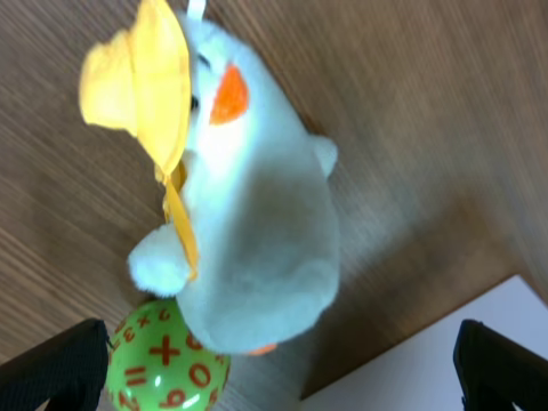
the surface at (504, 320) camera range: 22.6 cm
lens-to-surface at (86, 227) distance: 19.1 cm
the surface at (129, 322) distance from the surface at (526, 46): 22.7 cm
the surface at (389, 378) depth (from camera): 25.6 cm
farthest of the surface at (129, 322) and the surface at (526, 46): The surface at (129, 322)
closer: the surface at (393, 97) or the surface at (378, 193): The surface at (393, 97)
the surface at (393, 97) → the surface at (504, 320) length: 16.2 cm
